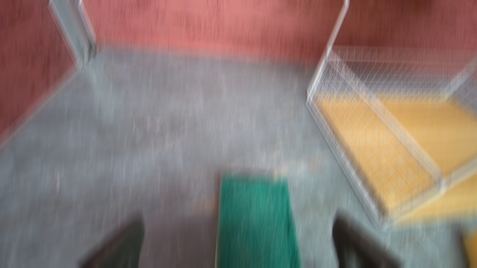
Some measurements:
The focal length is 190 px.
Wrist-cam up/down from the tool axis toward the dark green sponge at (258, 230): down
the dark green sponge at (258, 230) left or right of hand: right
